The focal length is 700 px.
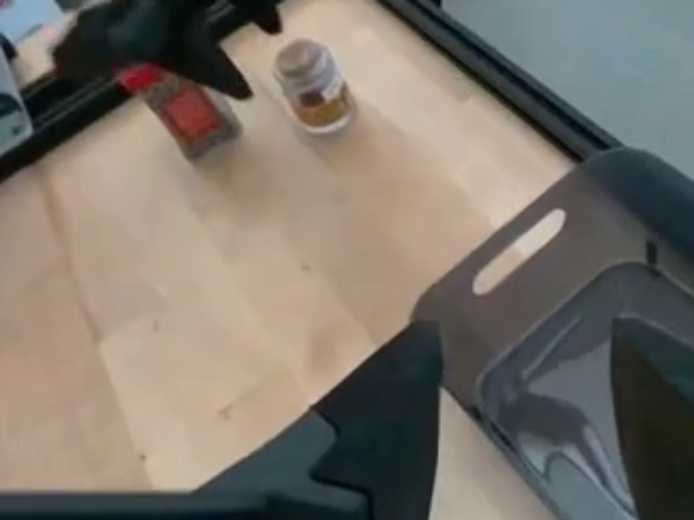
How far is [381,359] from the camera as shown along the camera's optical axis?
0.089 metres

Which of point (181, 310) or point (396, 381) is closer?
point (396, 381)

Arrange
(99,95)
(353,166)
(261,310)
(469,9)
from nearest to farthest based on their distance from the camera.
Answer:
(261,310) → (353,166) → (99,95) → (469,9)

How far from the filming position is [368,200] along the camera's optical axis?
0.449 m

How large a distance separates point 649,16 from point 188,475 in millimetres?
1616

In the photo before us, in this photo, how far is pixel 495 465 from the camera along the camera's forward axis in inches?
13.01

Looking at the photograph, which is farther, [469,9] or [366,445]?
[469,9]

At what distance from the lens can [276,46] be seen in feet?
1.885

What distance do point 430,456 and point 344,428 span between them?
25mm

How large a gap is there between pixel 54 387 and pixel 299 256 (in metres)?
0.169

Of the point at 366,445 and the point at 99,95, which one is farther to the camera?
the point at 99,95

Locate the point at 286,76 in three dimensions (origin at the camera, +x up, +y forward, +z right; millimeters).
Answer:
(122, 465, -38)

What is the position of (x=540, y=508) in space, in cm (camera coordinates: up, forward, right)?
(-11.4, 31.3, 8.9)

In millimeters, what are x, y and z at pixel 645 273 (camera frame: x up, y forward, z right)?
(-8, 347, 158)

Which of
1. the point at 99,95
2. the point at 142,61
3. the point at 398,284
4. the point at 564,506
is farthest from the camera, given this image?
the point at 99,95

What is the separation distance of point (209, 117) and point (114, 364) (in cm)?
17.9

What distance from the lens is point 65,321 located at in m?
0.490

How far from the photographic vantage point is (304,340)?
410mm

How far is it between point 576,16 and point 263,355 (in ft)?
5.138

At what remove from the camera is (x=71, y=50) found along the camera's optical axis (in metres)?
0.346

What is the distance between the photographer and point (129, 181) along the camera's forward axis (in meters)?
0.546

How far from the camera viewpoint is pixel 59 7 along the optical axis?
2.285 meters
